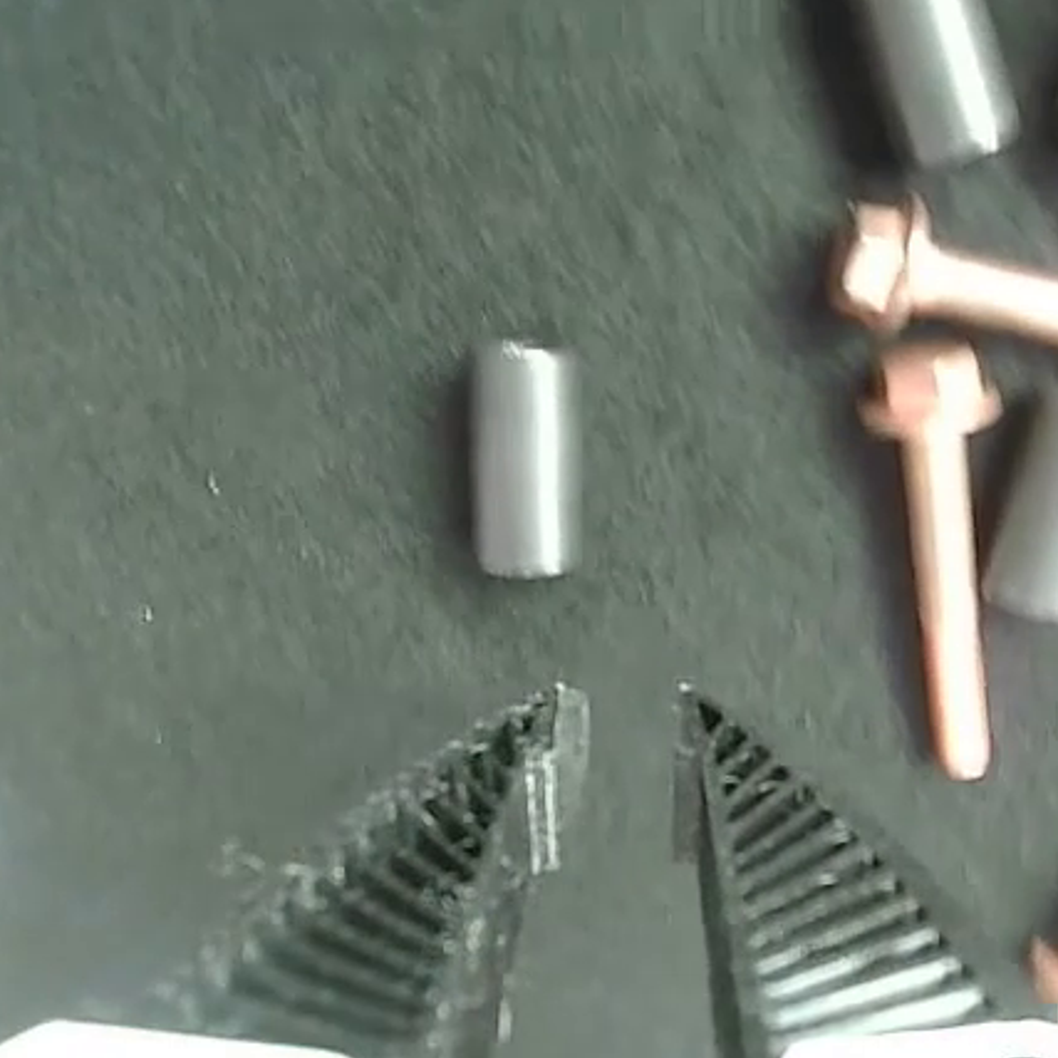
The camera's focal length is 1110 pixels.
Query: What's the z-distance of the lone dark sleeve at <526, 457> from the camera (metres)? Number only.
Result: 0.174
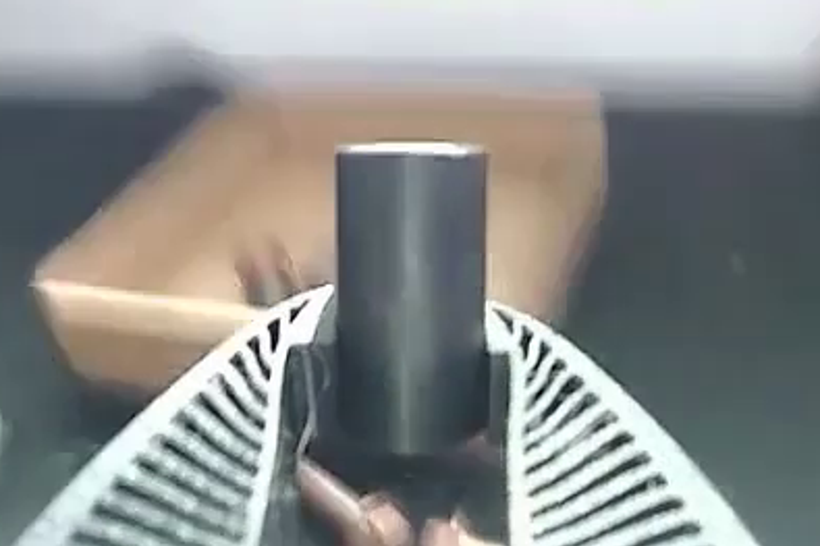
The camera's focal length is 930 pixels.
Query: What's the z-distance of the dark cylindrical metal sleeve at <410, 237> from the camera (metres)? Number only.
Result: 0.108
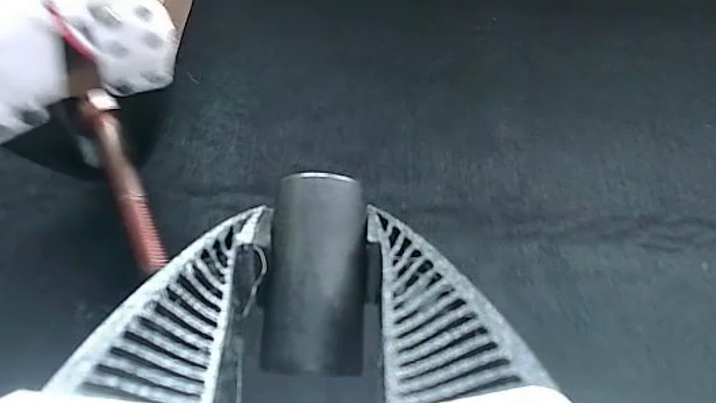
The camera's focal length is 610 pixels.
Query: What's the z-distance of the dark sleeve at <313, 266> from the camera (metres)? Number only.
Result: 0.121
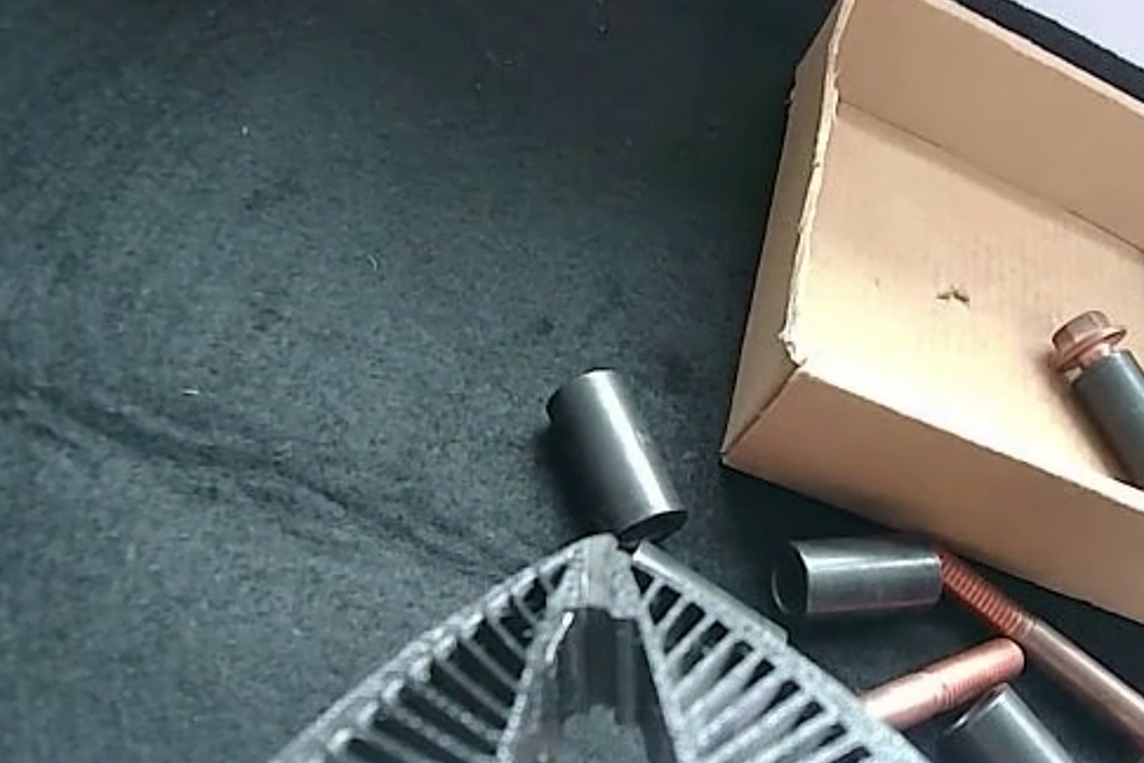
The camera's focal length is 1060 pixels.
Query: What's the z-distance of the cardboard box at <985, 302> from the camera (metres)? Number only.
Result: 0.294
